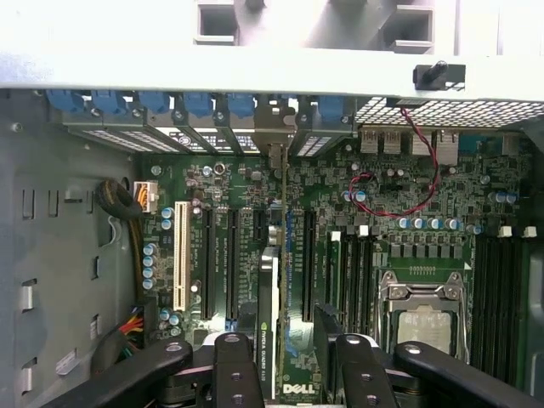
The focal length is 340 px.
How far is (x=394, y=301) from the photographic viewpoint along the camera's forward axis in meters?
0.27

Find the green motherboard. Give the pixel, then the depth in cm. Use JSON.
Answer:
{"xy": [374, 221], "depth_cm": 27.5}

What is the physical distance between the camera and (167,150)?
25.2 cm

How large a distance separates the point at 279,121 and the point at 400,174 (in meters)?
0.14

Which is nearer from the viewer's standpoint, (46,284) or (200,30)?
(46,284)

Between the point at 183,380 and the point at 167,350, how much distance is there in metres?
0.01

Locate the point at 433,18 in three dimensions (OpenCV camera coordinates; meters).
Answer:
(0.120, -0.141, 0.246)

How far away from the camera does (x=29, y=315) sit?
0.509 feet

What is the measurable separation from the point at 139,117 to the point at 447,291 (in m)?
0.26

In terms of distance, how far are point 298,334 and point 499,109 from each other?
0.696ft

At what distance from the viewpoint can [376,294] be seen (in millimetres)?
276

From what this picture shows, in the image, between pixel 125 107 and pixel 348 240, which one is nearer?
pixel 125 107

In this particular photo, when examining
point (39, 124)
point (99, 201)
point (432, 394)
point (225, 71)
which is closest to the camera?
point (432, 394)

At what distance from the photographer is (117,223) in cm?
23.2

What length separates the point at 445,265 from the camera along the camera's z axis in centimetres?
27.6

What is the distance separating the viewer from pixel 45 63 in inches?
4.75

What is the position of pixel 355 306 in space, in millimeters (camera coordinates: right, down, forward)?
(70, 81, 275)

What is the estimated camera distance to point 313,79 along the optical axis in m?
0.12
